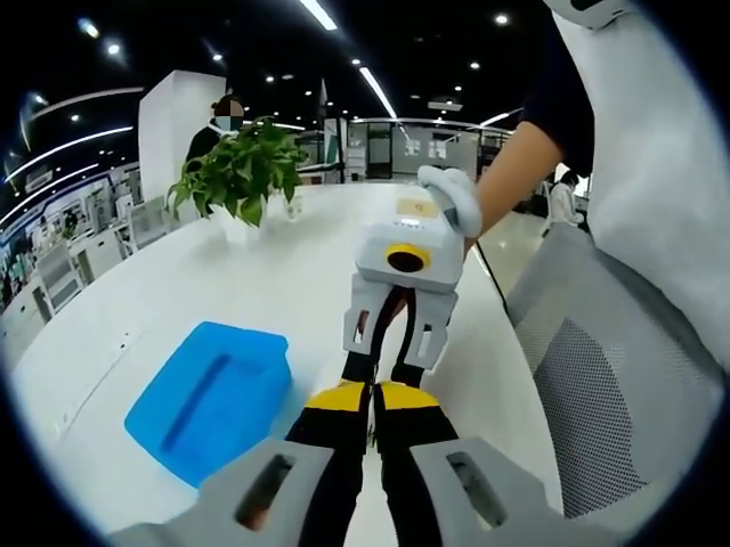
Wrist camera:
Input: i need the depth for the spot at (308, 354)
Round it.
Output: 27 cm
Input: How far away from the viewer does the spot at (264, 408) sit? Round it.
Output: 17 cm
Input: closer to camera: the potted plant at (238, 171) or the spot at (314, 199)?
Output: the potted plant at (238, 171)
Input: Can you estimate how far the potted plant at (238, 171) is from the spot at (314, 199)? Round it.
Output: 72 cm
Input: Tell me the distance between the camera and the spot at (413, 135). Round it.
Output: 483 cm
